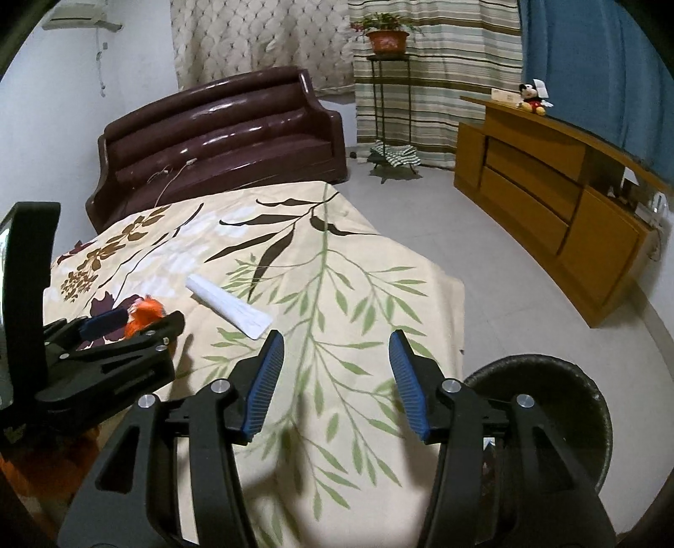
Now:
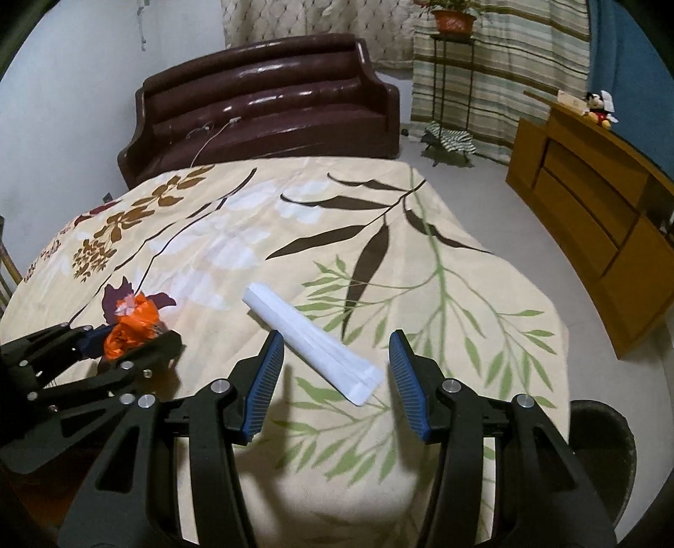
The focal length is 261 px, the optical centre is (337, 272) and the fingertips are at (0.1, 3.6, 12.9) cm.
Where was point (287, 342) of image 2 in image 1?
[212, 307]
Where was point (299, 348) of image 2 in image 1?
[219, 309]
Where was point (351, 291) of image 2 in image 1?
[256, 272]
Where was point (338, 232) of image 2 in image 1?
[256, 240]
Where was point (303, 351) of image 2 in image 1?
[221, 309]
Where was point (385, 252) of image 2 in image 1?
[286, 246]
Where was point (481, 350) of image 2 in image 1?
[349, 298]
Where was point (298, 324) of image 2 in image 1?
[221, 296]
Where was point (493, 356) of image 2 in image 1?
[359, 301]
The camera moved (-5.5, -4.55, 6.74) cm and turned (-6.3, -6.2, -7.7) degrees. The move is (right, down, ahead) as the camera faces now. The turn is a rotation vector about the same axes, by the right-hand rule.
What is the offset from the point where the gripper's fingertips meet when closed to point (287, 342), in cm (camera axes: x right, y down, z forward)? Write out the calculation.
In image 1: (212, 307)
Lens distortion: small
With the camera's turn undone = (212, 307) rotated by (6.3, 6.2, 7.7) degrees = (244, 263)
Shift in y = 263 - 342 = -79 px
Pixels from centre = 263 - 272 = -9 px
Depth = (focal length * move down - pixels from centre * move ahead) / shift = (261 * (-4.55) - (-9) * 6.74) / (-79) = (-1187.55 - (-60.66)) / (-79) = -1126.89 / (-79) = 14.3 cm
Right of the camera: about -2.8 cm
Down from the camera: about 4.0 cm
From the fingertips = (right, down, depth) - fingertips = (-2.8, 4.0, 14.3) - (0.1, 3.6, 12.9) = (-2.9, 0.4, 1.4) cm
Between the fingers? maybe
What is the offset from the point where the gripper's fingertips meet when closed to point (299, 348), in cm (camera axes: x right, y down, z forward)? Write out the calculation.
In image 1: (219, 309)
Lens distortion: small
With the camera's turn undone = (219, 309) rotated by (6.3, 6.2, 7.7) degrees = (250, 266)
Shift in y = 266 - 348 = -82 px
Pixels from centre = 266 - 272 = -6 px
Depth = (focal length * move down - pixels from centre * move ahead) / shift = (261 * (-4.55) - (-6) * 6.74) / (-82) = (-1187.55 - (-40.44)) / (-82) = -1147.11 / (-82) = 14.0 cm
Right of the camera = (x - centre x) * depth / focal length = (299 - 337) * 14.0 / 261 = -2.0 cm
Down from the camera = (y - centre y) * depth / focal length = (348 - 272) * 14.0 / 261 = 4.1 cm
From the fingertips = (right, down, depth) - fingertips = (-2.0, 4.1, 14.0) - (0.1, 3.6, 12.9) = (-2.1, 0.5, 1.1) cm
Between the fingers? maybe
